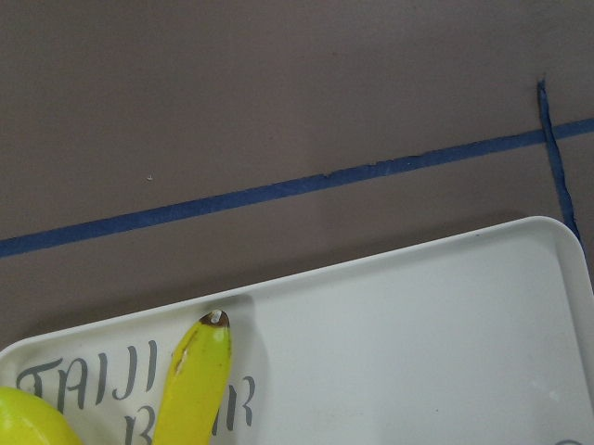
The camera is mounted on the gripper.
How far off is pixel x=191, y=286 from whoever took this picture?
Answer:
Looks like 26.2 centimetres.
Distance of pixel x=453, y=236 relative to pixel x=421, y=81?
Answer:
Approximately 10.8 centimetres.
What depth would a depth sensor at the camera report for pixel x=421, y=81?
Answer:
Roughly 29.4 centimetres.
